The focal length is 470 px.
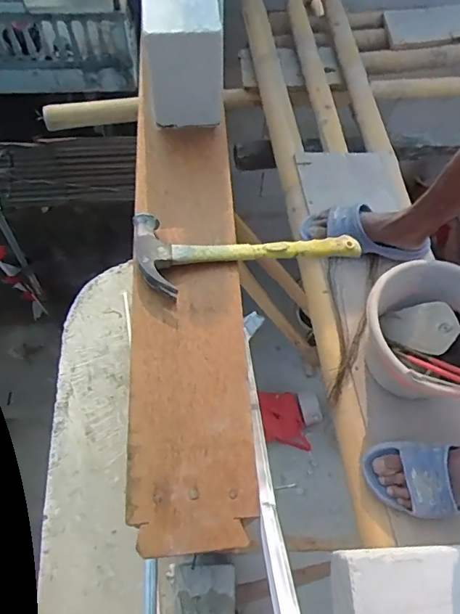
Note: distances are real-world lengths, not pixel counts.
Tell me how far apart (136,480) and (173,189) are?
0.38 metres

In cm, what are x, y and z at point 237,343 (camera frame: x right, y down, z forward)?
(0.9, 4.3, 54.8)

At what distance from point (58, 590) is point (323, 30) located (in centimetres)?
238.8

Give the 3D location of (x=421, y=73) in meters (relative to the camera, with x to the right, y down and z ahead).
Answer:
(0.577, -0.705, 1.419)

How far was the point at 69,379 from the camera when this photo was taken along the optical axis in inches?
97.68

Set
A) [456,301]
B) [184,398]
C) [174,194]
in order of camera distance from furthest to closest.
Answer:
[456,301] > [174,194] > [184,398]

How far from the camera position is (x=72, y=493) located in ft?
7.29

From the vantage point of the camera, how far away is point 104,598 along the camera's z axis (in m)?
2.02

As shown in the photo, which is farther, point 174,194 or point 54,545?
point 54,545

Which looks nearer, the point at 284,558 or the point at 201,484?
the point at 284,558

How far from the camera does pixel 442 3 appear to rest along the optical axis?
158.0 centimetres

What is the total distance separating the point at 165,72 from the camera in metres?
0.61

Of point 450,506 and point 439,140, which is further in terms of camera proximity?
point 439,140

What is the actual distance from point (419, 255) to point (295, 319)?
4.656 ft

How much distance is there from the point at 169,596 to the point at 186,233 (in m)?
0.62

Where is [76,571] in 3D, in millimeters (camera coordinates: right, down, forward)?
(-674, 1162, 2063)

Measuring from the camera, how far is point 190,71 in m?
0.62

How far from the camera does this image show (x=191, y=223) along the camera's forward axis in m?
0.62

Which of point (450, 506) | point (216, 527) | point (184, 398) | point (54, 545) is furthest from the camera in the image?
point (54, 545)

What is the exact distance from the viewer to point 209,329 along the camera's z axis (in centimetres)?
55.0

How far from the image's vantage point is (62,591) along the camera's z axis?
79.44 inches

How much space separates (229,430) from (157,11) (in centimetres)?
51.7

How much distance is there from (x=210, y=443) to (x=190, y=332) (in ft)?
0.42
